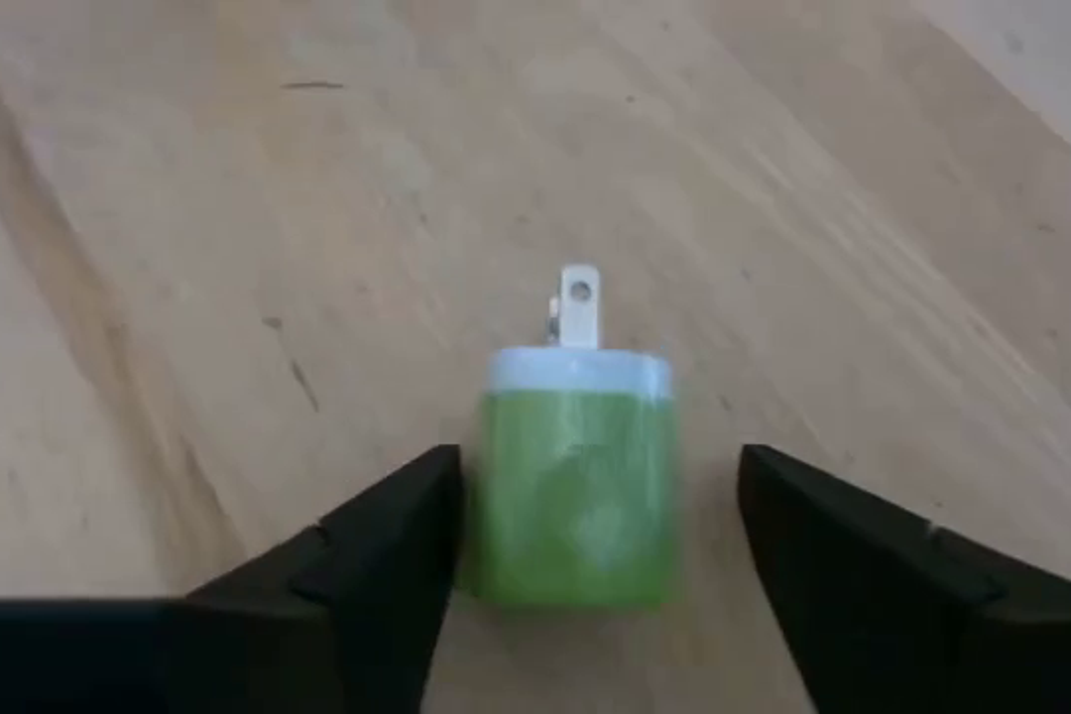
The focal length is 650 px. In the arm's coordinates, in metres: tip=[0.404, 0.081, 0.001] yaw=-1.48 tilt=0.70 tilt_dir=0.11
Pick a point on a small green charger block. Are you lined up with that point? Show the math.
Small green charger block: pixel (574, 467)
Spot straight below the gripper: (597, 470)
Offset right in the picture ≈ -0.005 m
Offset up in the picture ≈ -0.003 m
Picture right, in the arm's axes = (cos(yaw), sin(yaw)) = (cos(-1.48), sin(-1.48)) = (0.091, -0.996)
Picture up, in the arm's axes = (-sin(yaw), cos(yaw)) = (0.996, 0.091)
Move = offset right × picture right + offset up × picture up = -0.005 × (0.091, -0.996) + (-0.003) × (0.996, 0.091) = (-0.003, 0.005) m
Goal = tip + move = (0.404, 0.081) + (-0.003, 0.005) = (0.401, 0.086) m
Distance to move = √((-0.003)² + 0.005²) = 0.006 m
Lined up (within 0.02 m)? 0.006 < 0.02, so yes
